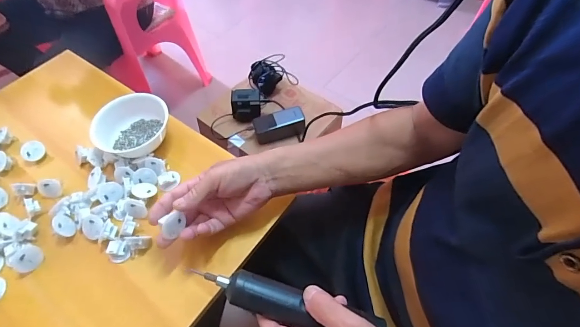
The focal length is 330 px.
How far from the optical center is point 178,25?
1091 mm

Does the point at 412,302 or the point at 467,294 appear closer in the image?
the point at 467,294

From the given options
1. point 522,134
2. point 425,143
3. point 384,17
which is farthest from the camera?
point 384,17

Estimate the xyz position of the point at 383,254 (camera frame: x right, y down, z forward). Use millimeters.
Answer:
(131, 128, 483)

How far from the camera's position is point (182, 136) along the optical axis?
518mm

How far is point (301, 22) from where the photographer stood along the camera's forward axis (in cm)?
171.1

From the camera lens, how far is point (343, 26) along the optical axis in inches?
66.56

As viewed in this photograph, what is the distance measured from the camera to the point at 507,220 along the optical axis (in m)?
0.27

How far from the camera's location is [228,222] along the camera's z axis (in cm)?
41.9

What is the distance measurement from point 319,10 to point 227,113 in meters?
1.09

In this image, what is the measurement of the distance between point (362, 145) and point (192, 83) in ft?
3.47

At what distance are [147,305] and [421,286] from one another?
315 mm

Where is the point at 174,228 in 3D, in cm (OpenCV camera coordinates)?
(-13.6, 7.6, 39.1)

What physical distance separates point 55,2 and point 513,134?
41.45 inches

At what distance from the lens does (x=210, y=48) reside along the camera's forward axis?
5.360 ft

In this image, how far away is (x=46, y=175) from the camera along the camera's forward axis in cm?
51.4

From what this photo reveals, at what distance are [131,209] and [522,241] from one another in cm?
42.6

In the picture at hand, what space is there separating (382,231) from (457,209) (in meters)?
0.17

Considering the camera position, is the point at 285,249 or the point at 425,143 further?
the point at 285,249

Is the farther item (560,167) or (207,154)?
(207,154)

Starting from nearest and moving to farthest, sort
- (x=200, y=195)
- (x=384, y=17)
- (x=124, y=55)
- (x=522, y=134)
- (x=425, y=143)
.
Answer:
(x=522, y=134) < (x=200, y=195) < (x=425, y=143) < (x=124, y=55) < (x=384, y=17)

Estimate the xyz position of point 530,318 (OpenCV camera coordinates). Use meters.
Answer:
(0.177, 0.114, 0.259)

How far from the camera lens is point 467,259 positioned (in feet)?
1.00
